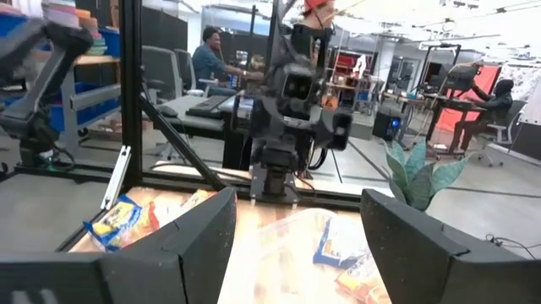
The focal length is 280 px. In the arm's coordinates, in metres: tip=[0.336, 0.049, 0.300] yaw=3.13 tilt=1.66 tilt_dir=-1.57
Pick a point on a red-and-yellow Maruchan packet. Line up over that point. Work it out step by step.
Red-and-yellow Maruchan packet: pixel (359, 281)
Going straight down, the gripper lands: below the image
Offset right in the image ≈ 0.166 m
Offset up in the image ≈ 0.281 m
Image right, in the arm's axes = (cos(yaw), sin(yaw)) = (cos(3.13), sin(3.13)) = (-1.000, 0.012)
Image up, in the arm's axes = (-sin(yaw), cos(yaw)) = (-0.012, -1.000)
Move = offset right × image right + offset up × image up = 0.166 × (-1.000, 0.012) + 0.281 × (-0.012, -1.000) = (-0.169, -0.279) m
Goal = tip + move = (0.336, 0.049) + (-0.169, -0.279) = (0.167, -0.230) m
Distance to move = √((-0.169)² + (-0.279)²) = 0.326 m
Already lined up (within 0.02 m)? 0.326 ≥ 0.02, so no
